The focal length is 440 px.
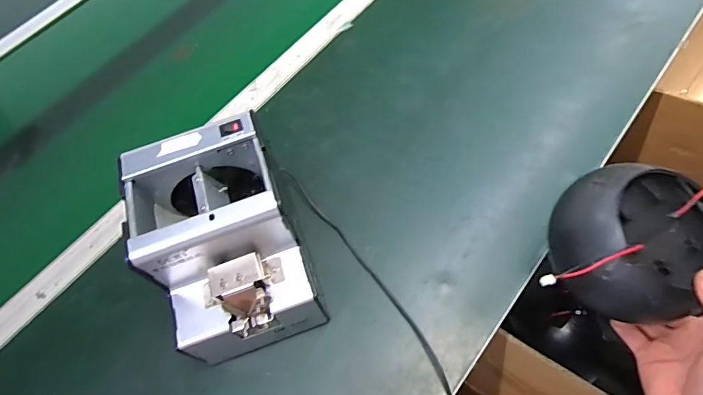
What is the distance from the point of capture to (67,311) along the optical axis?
50.3 cm

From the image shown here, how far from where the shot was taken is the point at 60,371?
46.9 cm

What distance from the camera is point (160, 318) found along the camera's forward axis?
47.4cm

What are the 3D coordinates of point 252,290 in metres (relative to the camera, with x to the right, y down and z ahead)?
(-0.084, 0.079, 0.374)

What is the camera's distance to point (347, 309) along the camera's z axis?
451mm

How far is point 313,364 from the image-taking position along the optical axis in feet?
1.422

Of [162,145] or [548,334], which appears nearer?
[162,145]

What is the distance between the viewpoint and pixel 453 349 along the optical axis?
16.33 inches

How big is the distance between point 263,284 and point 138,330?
192mm

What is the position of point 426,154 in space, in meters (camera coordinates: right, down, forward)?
(0.092, -0.053, 0.545)

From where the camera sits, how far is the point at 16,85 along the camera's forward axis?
2.929 feet

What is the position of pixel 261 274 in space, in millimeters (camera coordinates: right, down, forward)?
(-78, 66, 378)

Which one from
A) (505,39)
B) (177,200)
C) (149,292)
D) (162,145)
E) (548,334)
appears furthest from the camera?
(548,334)

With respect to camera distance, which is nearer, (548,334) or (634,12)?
(634,12)

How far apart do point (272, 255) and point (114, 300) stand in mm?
224

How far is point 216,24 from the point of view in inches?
39.15

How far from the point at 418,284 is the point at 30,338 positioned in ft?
1.454

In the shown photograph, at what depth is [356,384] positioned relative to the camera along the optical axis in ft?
1.375

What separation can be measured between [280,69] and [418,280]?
35.4cm

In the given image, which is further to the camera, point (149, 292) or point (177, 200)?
point (149, 292)

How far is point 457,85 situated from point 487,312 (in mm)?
297

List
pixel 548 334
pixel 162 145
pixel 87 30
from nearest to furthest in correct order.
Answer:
pixel 162 145
pixel 548 334
pixel 87 30

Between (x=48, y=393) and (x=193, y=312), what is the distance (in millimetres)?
205
